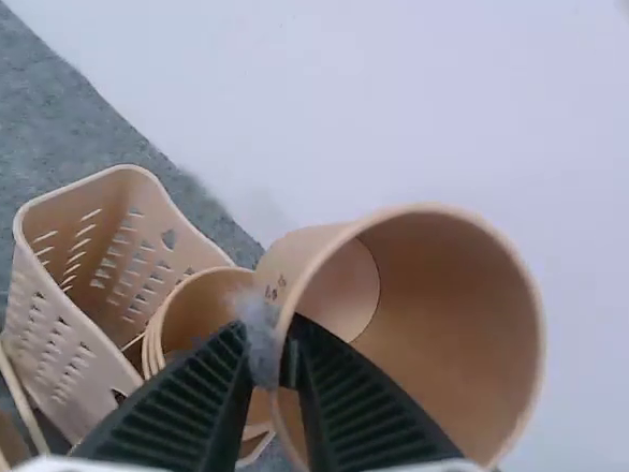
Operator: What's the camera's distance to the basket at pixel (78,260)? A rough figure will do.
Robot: ~12in.
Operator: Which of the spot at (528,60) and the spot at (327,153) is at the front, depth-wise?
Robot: The spot at (528,60).
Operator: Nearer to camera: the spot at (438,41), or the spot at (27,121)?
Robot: The spot at (438,41).
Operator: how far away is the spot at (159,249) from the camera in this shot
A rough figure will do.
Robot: ~11in.
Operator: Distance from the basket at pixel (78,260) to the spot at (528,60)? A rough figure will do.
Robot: ~12in.
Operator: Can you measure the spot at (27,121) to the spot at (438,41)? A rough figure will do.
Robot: ~13in.
